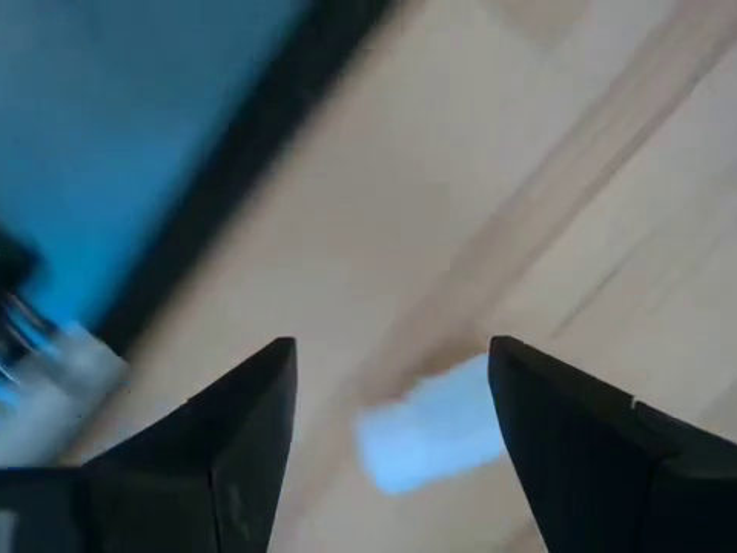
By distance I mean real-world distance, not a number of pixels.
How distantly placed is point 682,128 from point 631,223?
0.119 ft

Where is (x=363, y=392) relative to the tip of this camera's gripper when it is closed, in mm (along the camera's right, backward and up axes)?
(-9, -95, -29)

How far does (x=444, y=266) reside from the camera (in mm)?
192

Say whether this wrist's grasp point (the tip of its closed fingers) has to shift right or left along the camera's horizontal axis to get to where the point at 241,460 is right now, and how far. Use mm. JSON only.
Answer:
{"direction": "left", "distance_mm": 24}

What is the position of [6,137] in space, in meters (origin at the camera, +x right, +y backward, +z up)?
(-0.138, -0.182, 0.053)

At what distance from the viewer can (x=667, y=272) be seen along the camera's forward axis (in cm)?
19.1

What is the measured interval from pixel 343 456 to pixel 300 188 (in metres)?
0.114

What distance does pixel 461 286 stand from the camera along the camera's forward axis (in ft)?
0.635

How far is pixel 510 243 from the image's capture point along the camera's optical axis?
189mm

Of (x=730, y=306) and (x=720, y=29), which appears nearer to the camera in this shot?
(x=720, y=29)

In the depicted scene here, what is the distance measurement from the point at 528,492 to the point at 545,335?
0.115 meters

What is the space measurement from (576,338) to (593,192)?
0.057 metres

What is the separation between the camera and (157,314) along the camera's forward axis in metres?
0.198

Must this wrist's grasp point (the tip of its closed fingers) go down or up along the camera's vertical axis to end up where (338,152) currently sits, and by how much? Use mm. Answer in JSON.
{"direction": "up", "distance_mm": 63}

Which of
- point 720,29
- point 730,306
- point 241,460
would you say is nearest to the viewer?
point 241,460

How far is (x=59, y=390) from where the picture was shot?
18.7 cm

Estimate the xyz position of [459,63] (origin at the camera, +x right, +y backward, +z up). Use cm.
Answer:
(3.2, -17.4, 7.4)

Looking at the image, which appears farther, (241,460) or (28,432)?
(28,432)

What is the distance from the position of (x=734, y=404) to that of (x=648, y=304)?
5.7cm

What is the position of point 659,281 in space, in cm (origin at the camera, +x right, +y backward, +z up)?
(11.0, -19.2, -0.2)

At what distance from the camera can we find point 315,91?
17.7cm

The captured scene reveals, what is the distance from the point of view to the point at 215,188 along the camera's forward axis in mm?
183

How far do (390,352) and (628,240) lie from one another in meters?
0.099

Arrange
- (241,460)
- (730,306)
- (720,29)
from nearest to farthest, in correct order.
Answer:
(241,460)
(720,29)
(730,306)

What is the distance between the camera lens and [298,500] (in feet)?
0.715

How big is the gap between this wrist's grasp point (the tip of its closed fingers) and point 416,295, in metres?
0.087

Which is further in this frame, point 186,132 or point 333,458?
point 333,458
